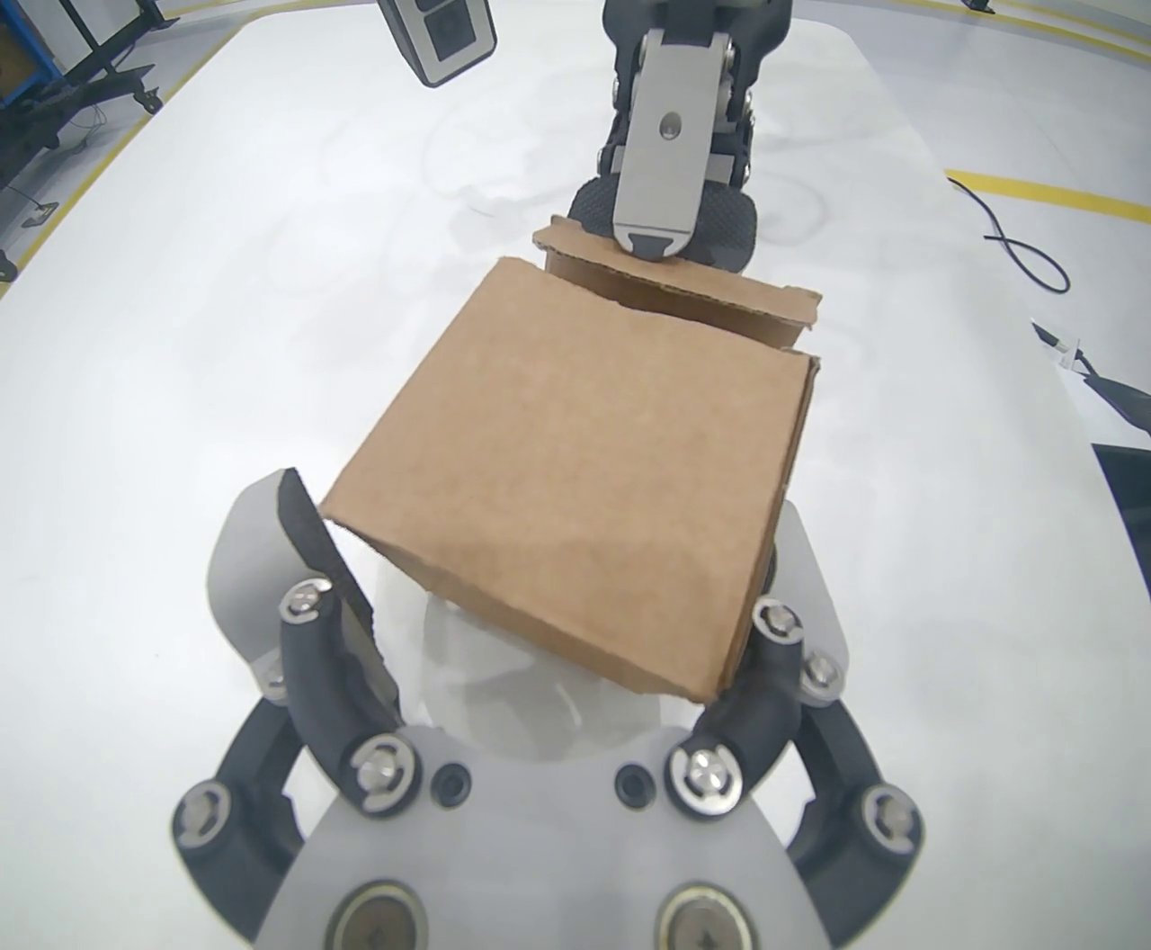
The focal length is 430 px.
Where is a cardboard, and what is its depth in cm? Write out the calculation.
Pixel: (581, 466)
Edge pixels: (396, 397), (779, 507)
Size in pixels = √((779 - 396)² + (507 - 397)²) = 398 px
Physical size ≈ 8.9 cm
Distance from the camera = focal length × physical size / size in pixels = 430 × 8.9 / 398 = 9.6 cm
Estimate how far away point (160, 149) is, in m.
0.288
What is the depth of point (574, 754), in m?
0.132
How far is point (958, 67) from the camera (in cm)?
150.2
